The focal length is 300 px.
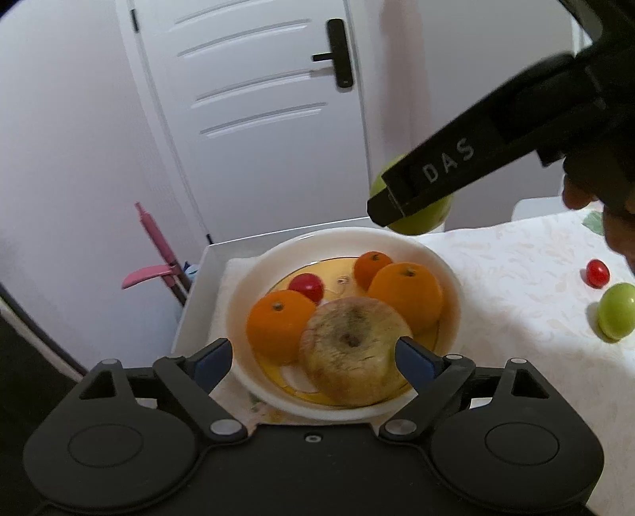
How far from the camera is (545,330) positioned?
20.3 cm

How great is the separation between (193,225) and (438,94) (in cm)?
111.0

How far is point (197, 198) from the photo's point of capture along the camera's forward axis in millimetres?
1170

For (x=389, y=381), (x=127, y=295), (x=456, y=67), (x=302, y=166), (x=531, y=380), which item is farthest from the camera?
(x=302, y=166)

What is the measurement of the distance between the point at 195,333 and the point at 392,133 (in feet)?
3.57

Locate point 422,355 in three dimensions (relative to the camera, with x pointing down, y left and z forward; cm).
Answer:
(3.3, -4.4, 11.1)

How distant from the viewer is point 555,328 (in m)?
0.20

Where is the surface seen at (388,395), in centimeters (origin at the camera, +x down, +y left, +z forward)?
(7.3, -4.5, 16.4)

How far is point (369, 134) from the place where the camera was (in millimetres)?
1045

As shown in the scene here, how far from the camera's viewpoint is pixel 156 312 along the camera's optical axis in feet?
2.91

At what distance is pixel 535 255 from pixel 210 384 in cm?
34.7

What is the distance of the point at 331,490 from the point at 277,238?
0.29m

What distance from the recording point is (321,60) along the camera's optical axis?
84.8 centimetres

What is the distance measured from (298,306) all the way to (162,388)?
0.463ft

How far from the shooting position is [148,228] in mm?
388

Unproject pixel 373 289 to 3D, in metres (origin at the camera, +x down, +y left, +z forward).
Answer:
(0.011, -0.045, 0.218)

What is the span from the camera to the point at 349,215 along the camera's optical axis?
1291 mm

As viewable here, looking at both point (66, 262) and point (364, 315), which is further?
point (66, 262)

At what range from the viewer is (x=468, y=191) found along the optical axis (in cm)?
72.2

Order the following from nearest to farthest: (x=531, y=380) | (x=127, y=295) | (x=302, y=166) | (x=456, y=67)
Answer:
(x=531, y=380), (x=456, y=67), (x=127, y=295), (x=302, y=166)

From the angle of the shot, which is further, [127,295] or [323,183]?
[323,183]

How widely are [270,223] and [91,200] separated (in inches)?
31.09
